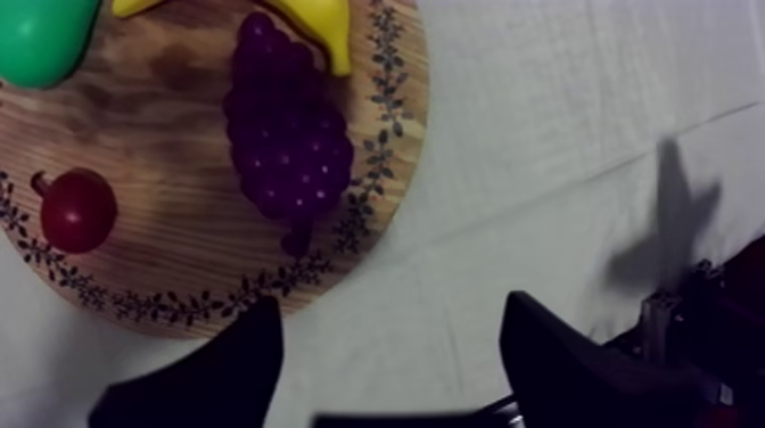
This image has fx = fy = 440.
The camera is 28 centimeters above the table.
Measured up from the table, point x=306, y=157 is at 5 centimeters.
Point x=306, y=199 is 5 centimeters above the table.
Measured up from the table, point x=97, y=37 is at 0 centimeters.
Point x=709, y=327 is 7 centimeters above the table.
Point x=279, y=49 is 4 centimeters above the table.
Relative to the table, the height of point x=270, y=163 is 5 centimeters.
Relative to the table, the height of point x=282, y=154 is 5 centimeters.
